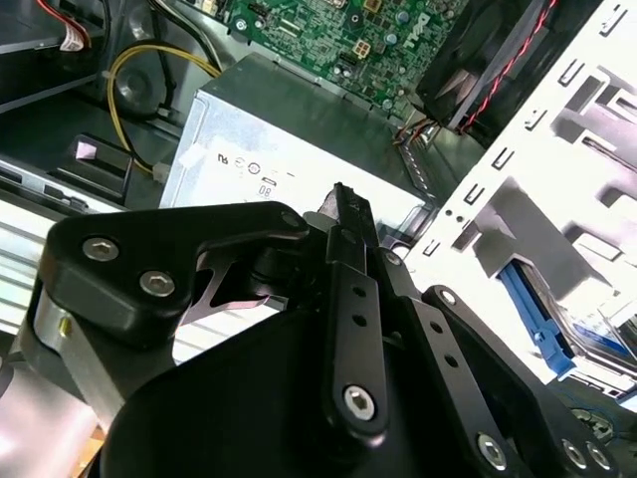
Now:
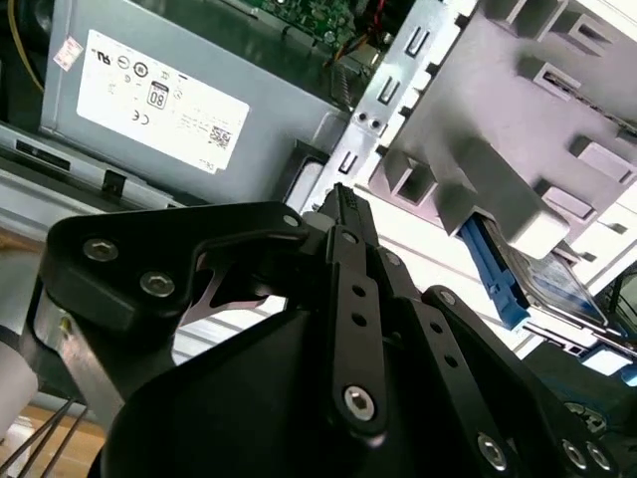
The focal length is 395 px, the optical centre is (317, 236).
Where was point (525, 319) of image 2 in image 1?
[571, 369]
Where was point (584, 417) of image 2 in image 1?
[591, 424]
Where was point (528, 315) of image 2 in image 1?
[573, 365]
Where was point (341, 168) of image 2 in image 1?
[425, 252]
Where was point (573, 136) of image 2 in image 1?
[605, 188]
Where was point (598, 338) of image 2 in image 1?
[634, 382]
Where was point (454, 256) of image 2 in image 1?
[488, 291]
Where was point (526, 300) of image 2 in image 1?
[570, 350]
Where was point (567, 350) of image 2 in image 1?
[606, 392]
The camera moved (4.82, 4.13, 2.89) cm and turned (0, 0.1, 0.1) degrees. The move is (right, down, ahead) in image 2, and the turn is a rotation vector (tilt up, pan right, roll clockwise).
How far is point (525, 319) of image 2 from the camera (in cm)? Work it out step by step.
Same point in image 1: (571, 369)
Lens distortion: small
With the camera's turn undone = (571, 369) rotated by (0, -0.1, -0.1) degrees = (570, 368)
Parallax in y = 368 − 319 = 49 px
Pixels from centre = 368 − 236 = 132 px
Depth = (focal length × move down − pixels from centre × move ahead) / parallax = (395 × 4.13 − 132 × 2.89) / 49 = (1631.35 − 381.48) / 49 = 1249.87 / 49 = 25.5 cm
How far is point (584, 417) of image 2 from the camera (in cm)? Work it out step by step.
Same point in image 1: (591, 424)
Lens distortion: small
With the camera's turn undone = (591, 424) rotated by (0, -0.1, -0.1) degrees = (590, 423)
Parallax in x = 590 − 584 = 6 px, too small to triangulate
Depth ≈ 178.8 cm
